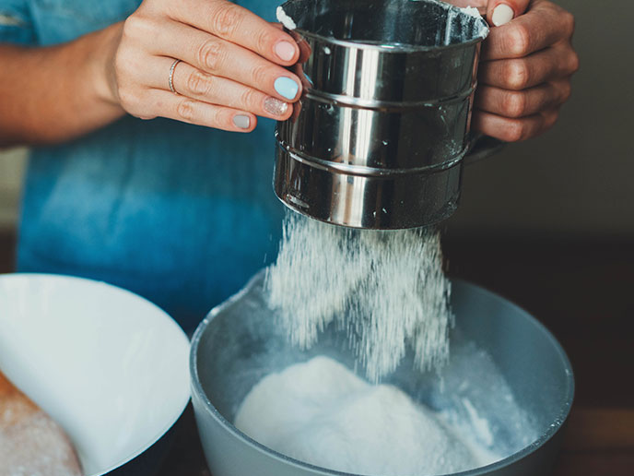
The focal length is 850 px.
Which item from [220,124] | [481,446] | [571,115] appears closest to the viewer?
[220,124]

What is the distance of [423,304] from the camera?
0.75 metres

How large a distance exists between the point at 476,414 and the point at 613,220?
2.06 m

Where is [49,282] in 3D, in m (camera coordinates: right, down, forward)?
(-0.28, 0.05, 0.89)

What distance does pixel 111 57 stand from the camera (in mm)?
796

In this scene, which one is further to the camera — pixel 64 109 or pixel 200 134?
pixel 200 134

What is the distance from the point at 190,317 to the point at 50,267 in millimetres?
215

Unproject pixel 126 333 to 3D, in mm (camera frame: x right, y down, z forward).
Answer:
(-192, 96, 862)

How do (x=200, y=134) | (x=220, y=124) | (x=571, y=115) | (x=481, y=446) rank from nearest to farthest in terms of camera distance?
1. (x=220, y=124)
2. (x=481, y=446)
3. (x=200, y=134)
4. (x=571, y=115)

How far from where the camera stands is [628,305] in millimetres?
2415

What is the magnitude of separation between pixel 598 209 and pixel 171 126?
6.29ft

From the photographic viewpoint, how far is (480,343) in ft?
2.72

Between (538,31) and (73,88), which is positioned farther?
(73,88)

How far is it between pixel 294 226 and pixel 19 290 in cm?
34

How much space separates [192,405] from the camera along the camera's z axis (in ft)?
2.46

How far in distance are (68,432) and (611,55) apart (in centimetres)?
208

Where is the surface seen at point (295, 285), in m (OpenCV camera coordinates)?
(-0.02, 0.04, 0.75)

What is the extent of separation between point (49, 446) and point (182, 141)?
1.50 ft

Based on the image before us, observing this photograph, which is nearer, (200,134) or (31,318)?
(31,318)

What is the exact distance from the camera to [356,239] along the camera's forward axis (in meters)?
0.73

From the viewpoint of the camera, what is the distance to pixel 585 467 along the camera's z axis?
0.84 metres

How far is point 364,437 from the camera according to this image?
28.8 inches

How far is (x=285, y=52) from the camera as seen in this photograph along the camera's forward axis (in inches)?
22.1
